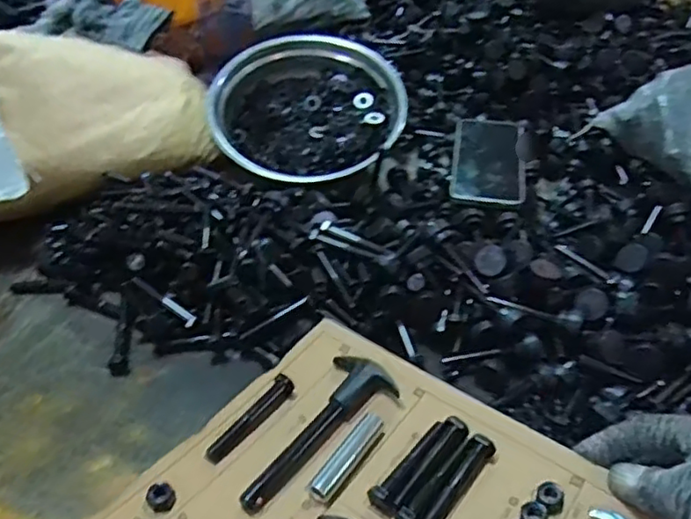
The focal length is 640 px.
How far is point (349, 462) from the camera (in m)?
0.407
